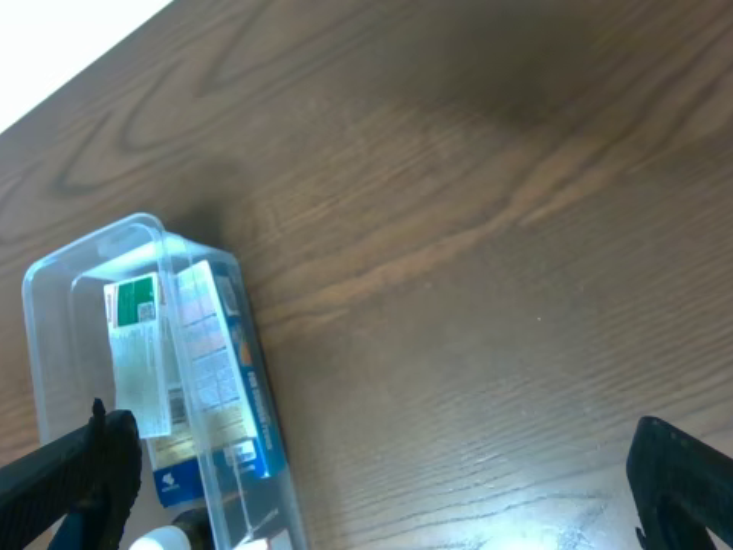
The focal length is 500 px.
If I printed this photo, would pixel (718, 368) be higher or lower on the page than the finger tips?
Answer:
higher
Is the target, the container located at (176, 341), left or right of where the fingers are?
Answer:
left
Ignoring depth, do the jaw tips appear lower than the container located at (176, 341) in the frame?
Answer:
yes
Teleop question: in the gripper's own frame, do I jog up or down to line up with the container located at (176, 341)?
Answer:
down
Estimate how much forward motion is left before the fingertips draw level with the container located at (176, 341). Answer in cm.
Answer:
23.9
